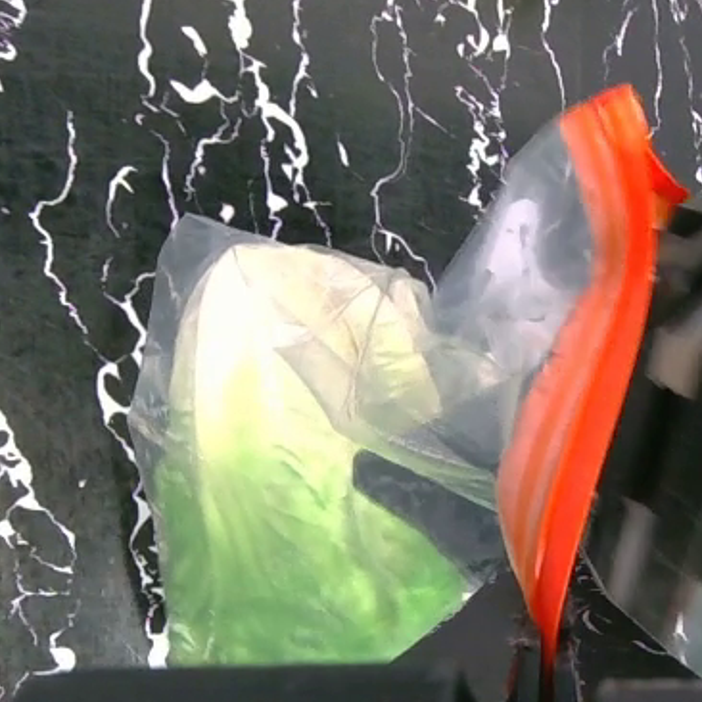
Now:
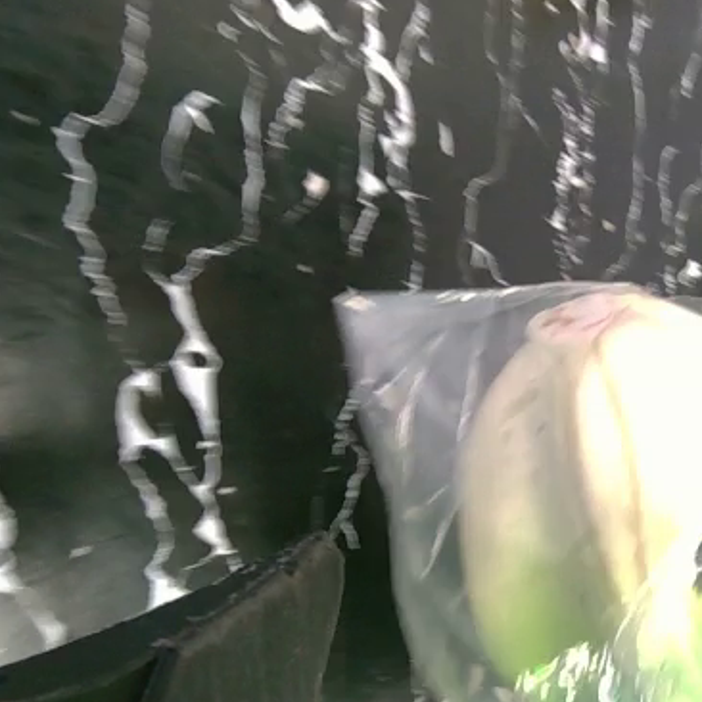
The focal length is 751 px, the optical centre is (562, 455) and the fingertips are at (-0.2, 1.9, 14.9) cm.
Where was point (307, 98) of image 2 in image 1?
[206, 150]
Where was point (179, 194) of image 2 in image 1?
[121, 239]
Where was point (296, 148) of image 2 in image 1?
[202, 189]
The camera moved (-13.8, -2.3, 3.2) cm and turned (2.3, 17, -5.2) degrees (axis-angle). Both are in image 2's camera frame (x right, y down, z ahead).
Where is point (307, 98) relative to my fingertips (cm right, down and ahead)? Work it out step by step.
Match in image 1: (206, 150)
Lens distortion: small
Without the rotation = (206, 150) rotated by (-2.3, -17, 5.2) degrees = (-74, 76)
Shift in x = -74 - 307 = -381 px
Pixels from centre = -74 - 562 = -636 px
Depth = (focal length · move right - pixels from centre · move ahead) / shift = (751 · (-13.8) - (-636) · 3.2) / (-381) = (-10363.8 - (-2035.2)) / (-381) = -8328.6 / (-381) = 21.9 cm
Right of the camera = (x - centre x) · depth / focal length = (307 - 562) · 21.9 / 751 = -7.4 cm
Down from the camera = (y - centre y) · depth / focal length = (98 - 455) · 21.9 / 751 = -10.4 cm
Offset = (right, down, depth) - fingertips = (-7.4, -10.4, 21.9) - (-0.2, 1.9, 14.9) = (-7.2, -12.3, 7.0) cm
Between the fingers? no
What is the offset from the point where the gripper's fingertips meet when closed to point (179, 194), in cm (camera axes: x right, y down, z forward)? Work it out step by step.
Match in image 1: (121, 239)
Lens distortion: small
Without the rotation = (121, 239) rotated by (-2.3, -17, 5.2) degrees = (-216, 159)
Shift in x = -216 - 179 = -395 px
Pixels from centre = -216 - 562 = -778 px
Depth = (focal length · move right - pixels from centre · move ahead) / shift = (751 · (-13.8) - (-778) · 3.2) / (-395) = (-10363.8 - (-2489.6)) / (-395) = -7874.2 / (-395) = 19.9 cm
Right of the camera ≈ -10.2 cm
Down from the camera ≈ -7.1 cm
Offset = (right, down, depth) - fingertips = (-10.2, -7.1, 19.9) - (-0.2, 1.9, 14.9) = (-10.0, -9.0, 5.0) cm
Between the fingers? no
